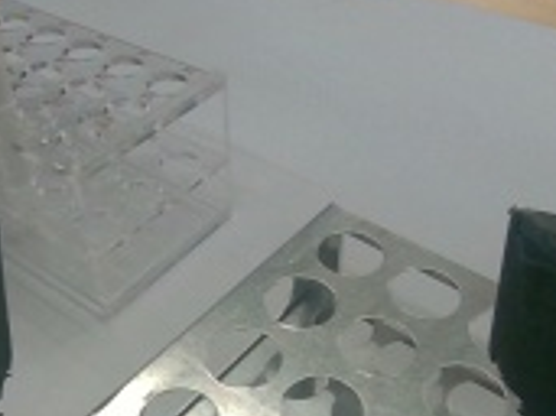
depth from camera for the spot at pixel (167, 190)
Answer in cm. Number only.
28.7
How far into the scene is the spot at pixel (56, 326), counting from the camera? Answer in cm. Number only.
26.8
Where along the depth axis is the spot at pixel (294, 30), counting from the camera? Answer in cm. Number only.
46.1
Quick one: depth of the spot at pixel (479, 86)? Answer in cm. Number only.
41.2
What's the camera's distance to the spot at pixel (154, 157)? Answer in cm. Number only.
29.4
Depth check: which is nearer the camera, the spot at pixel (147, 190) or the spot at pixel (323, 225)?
spot at pixel (323, 225)
